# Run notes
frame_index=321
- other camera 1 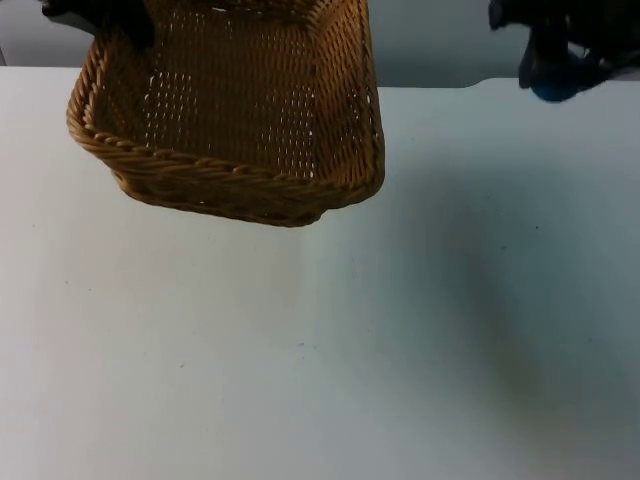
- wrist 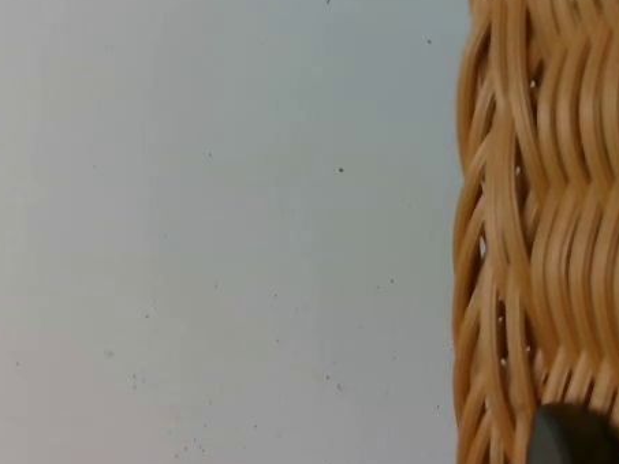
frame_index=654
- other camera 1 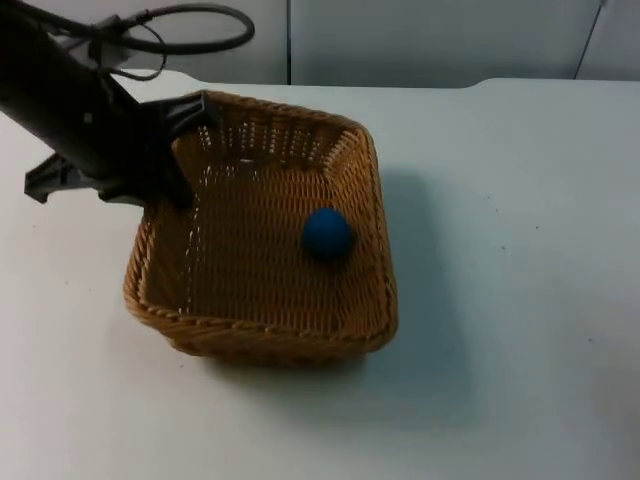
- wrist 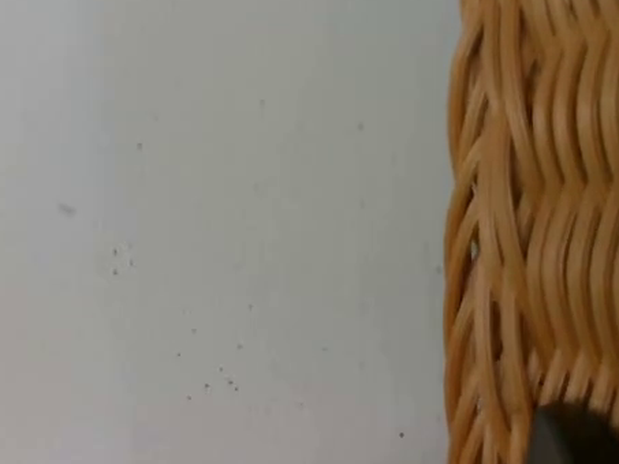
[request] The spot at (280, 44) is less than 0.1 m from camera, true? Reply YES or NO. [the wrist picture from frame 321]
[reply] NO
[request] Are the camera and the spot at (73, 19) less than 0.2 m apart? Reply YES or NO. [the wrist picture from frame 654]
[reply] YES
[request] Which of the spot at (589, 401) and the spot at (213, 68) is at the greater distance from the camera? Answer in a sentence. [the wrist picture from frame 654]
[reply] Comparing the spot at (589, 401) with the spot at (213, 68), the object at greater depth is the spot at (213, 68).
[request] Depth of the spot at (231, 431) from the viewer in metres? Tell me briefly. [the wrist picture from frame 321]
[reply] The depth of the spot at (231, 431) is 0.299 m.
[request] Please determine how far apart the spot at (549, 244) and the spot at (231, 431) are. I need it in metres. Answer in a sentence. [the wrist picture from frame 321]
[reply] Measured in 3D, the distance from the spot at (549, 244) to the spot at (231, 431) is 0.195 m.
